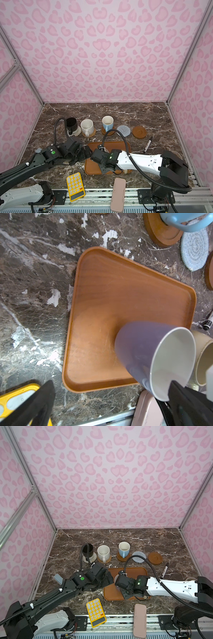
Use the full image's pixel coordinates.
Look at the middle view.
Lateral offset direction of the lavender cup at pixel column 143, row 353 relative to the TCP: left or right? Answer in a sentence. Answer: I'm going with right.
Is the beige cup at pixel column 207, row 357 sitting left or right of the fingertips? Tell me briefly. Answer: Right, no doubt.
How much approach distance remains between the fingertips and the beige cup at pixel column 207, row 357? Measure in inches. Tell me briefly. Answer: 5.0 inches or so.
